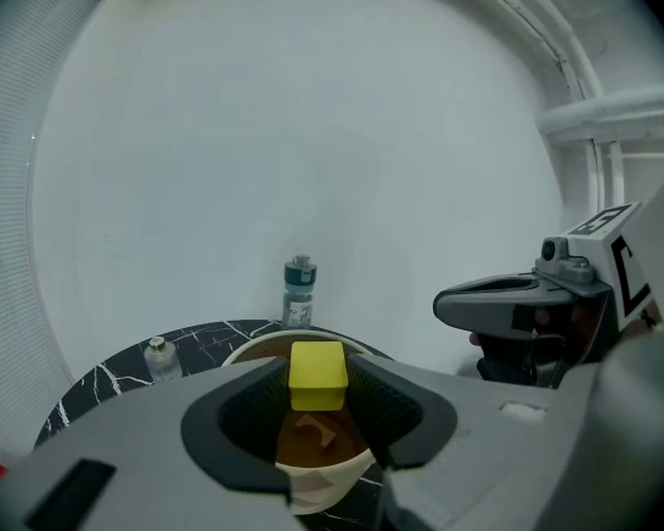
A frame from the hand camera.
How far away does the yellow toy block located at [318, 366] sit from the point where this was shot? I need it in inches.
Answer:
Roughly 4 inches.
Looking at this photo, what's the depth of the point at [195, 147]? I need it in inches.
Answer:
Roughly 20 inches.
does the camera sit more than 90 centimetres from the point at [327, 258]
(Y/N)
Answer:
N.
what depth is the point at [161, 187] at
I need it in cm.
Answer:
Roughly 50 centimetres.
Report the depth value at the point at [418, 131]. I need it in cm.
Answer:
Roughly 62 centimetres.
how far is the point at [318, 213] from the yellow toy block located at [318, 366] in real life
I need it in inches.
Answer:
Roughly 23 inches.
